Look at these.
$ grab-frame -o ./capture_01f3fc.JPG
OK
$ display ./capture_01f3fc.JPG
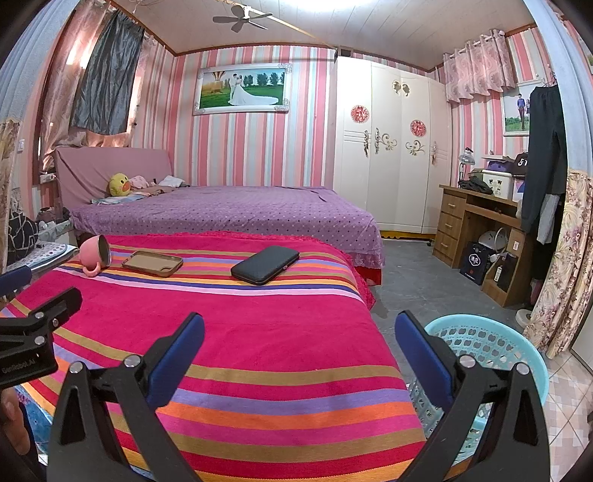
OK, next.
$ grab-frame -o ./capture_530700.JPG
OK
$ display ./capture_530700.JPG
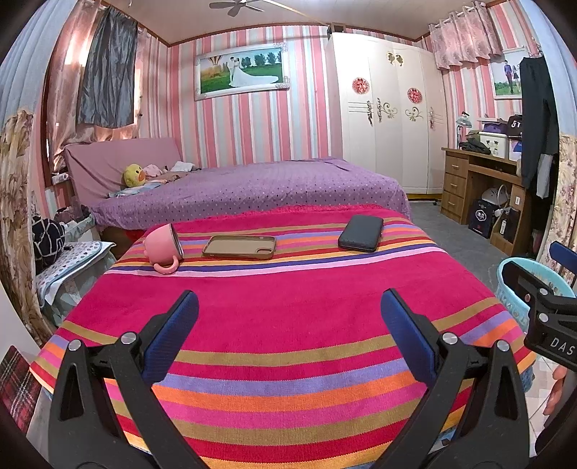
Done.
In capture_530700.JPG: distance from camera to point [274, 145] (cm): 292.9
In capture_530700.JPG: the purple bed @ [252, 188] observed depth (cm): 120.6
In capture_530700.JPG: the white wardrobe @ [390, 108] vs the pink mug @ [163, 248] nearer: pink mug
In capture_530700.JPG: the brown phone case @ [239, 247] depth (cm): 45.4
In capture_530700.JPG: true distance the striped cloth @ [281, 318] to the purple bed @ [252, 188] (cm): 101.6
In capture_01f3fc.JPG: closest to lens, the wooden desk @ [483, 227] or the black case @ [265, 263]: black case
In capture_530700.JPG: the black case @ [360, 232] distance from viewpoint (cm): 45.5
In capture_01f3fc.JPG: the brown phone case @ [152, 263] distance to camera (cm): 45.0
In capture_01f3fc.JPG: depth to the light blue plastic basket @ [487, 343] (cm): 29.3
